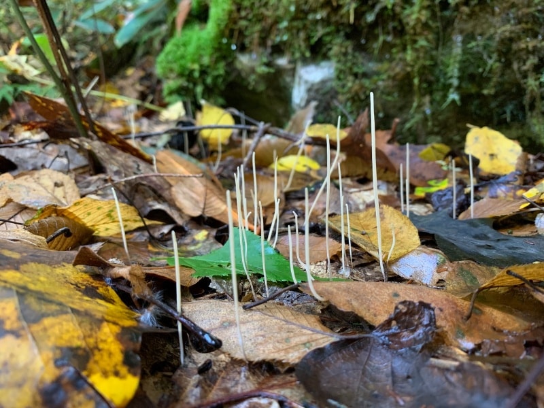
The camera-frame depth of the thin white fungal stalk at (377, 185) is twenty centimetres.
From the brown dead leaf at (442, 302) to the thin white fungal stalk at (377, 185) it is five centimetres.
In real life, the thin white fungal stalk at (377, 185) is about seven centimetres long.
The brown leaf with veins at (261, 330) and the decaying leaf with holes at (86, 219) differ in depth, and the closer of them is the brown leaf with veins.
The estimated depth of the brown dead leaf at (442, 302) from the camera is eighteen centimetres.
